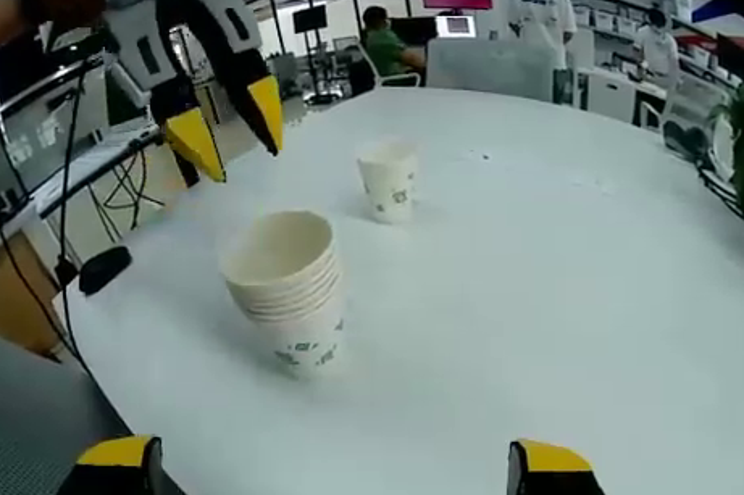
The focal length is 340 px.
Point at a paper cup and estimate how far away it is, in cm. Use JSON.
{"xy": [386, 163], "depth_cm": 34.1}
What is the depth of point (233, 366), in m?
0.281
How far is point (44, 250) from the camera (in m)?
1.754
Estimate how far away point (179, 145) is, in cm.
16.7
